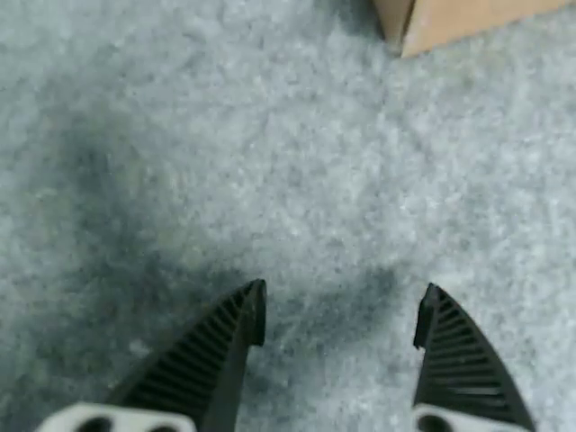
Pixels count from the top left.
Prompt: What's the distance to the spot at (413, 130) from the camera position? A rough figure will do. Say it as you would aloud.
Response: one hundred thirty-seven millimetres

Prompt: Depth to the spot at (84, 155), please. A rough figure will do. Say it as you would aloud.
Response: one hundred forty-five millimetres

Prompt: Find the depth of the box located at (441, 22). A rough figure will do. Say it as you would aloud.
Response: one hundred thirty millimetres

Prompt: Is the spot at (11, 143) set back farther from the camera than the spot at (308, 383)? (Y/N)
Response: Y

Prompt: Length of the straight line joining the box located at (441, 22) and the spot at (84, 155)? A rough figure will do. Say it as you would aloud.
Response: one hundred twenty-nine millimetres

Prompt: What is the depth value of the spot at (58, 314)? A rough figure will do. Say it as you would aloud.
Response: one hundred thirty-six millimetres

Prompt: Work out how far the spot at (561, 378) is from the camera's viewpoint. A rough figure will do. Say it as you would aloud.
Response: one hundred twenty-one millimetres

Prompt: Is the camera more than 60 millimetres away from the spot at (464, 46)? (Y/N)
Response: Y

